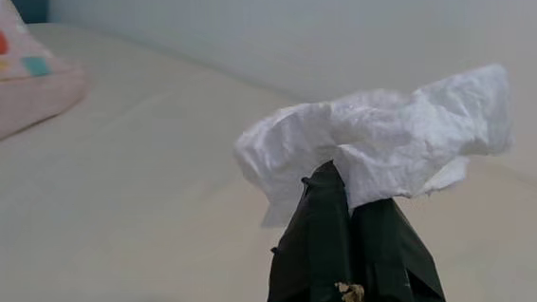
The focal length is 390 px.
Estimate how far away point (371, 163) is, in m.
0.083
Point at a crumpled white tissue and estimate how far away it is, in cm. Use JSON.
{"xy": [379, 140], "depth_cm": 8.8}
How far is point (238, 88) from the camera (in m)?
0.802
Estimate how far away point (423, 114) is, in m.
0.090
